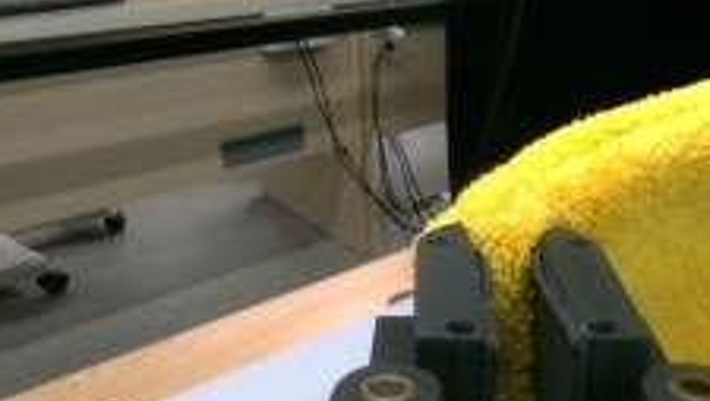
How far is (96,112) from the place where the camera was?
1416 millimetres

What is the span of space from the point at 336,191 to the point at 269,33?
74.3 cm

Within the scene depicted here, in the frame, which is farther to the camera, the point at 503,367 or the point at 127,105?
the point at 127,105

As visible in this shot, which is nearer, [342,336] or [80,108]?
[342,336]

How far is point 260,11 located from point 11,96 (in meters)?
0.511

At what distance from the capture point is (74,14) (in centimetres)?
130.6

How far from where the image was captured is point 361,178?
1821 mm

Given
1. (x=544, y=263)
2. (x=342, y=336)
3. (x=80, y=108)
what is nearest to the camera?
(x=544, y=263)

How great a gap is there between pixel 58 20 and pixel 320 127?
62.0 cm

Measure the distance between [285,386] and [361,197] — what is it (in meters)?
1.394

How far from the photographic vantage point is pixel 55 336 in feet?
5.291

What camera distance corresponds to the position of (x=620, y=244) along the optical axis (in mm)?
118

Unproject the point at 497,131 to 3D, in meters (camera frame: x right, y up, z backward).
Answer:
(0.335, 0.161, -1.586)

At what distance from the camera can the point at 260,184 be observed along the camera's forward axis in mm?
2339

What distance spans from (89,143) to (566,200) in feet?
4.718

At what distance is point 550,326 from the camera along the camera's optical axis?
0.084m

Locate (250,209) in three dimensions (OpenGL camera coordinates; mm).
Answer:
(-320, -33, -2219)

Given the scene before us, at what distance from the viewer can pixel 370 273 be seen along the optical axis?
62.1 cm

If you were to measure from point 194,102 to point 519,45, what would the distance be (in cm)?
71.3

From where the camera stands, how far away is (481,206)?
0.108 meters

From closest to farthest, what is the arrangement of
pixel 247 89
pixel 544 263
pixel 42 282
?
pixel 544 263, pixel 247 89, pixel 42 282

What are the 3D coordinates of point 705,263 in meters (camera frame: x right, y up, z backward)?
(0.072, -0.013, -0.133)

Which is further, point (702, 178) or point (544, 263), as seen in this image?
point (702, 178)
